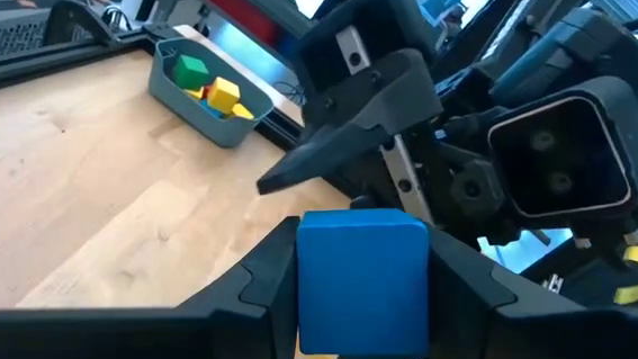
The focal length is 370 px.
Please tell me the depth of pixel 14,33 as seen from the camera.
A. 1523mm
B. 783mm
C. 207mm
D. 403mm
B.

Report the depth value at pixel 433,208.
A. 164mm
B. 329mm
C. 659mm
A.

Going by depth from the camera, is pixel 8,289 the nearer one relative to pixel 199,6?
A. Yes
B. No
A.

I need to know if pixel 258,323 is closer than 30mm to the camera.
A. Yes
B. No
B.

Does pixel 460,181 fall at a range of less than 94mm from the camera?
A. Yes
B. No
B.

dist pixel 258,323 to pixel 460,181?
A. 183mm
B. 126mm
B.

